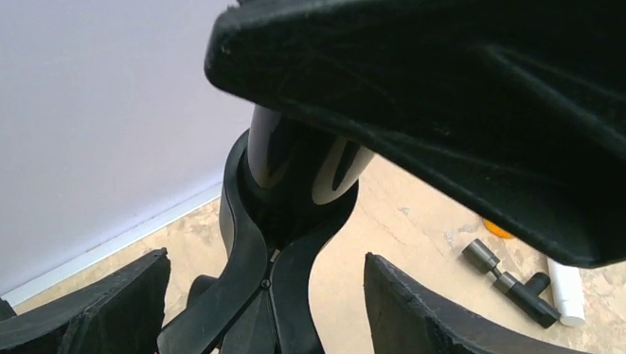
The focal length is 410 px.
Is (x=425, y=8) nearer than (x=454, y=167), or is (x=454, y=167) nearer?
(x=425, y=8)

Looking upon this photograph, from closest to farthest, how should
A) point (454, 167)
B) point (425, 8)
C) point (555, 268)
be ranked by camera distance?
point (425, 8) < point (454, 167) < point (555, 268)

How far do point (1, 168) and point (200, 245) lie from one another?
226 mm

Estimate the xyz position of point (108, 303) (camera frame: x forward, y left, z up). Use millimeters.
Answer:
(92, 49, -30)

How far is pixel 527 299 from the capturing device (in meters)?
0.496

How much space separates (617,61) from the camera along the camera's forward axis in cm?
5.2

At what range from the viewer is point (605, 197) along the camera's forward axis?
0.076m

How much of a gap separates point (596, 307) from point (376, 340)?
53.7cm

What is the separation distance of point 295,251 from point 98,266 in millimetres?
423

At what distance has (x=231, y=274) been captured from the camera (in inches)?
4.81

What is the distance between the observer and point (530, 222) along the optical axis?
7.6 centimetres

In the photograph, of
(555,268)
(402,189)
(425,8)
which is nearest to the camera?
(425,8)

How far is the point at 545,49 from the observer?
51mm

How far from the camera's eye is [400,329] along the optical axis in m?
0.102

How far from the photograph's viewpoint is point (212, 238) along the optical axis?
51.1 centimetres

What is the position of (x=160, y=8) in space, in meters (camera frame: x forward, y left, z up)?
(0.377, 0.143, 0.156)

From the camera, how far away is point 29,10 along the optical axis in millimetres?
302

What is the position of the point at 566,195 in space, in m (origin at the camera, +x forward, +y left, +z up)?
(0.078, -0.047, -0.004)

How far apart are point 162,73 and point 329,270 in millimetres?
298

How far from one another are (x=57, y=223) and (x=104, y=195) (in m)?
0.058

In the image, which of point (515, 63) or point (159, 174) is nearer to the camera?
point (515, 63)

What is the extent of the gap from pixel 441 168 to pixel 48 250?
49.7 centimetres

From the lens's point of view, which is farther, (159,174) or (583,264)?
(159,174)
